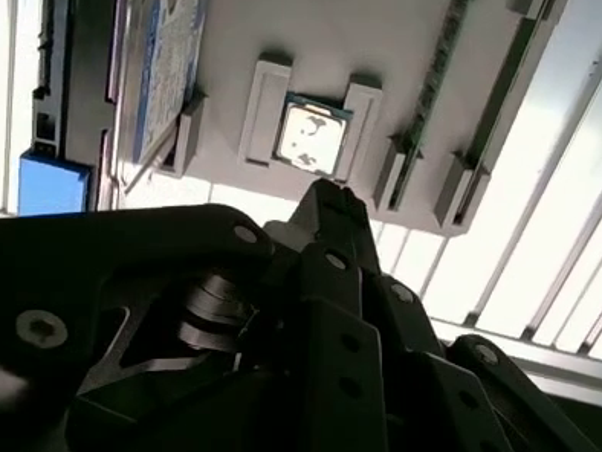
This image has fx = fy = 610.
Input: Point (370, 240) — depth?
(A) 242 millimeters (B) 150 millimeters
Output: B
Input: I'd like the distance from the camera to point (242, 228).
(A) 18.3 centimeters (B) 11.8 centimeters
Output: B
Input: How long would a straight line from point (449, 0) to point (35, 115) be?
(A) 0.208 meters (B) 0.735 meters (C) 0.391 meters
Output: A
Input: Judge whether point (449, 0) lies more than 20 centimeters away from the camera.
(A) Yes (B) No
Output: A
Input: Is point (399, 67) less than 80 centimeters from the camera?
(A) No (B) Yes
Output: B
